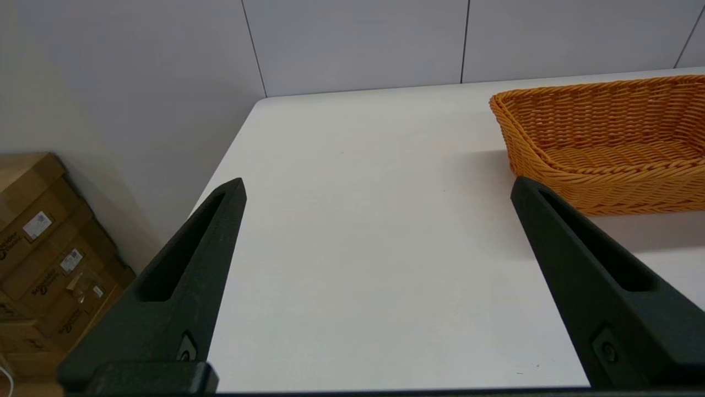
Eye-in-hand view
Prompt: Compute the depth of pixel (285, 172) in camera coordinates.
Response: About 50.9 centimeters.

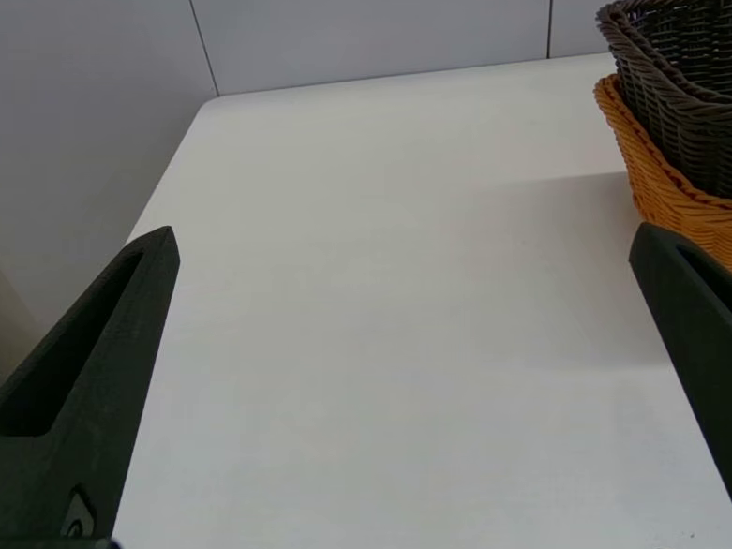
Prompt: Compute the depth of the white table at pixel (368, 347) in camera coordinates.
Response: About 39.4 centimeters.

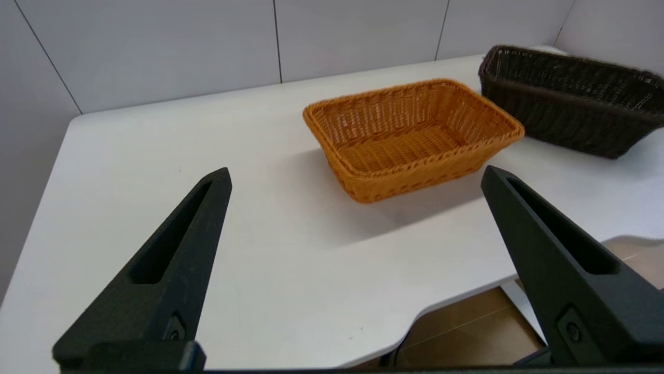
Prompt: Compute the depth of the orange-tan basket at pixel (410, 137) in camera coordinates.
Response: About 58.9 centimeters.

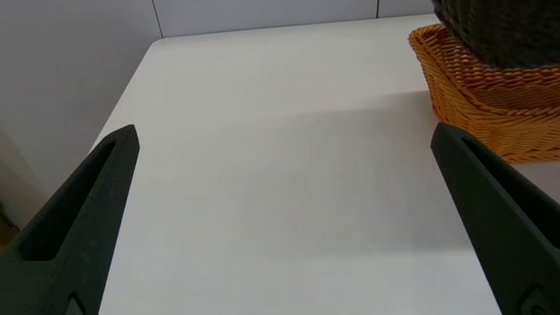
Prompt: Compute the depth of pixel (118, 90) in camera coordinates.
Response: About 77.5 centimeters.

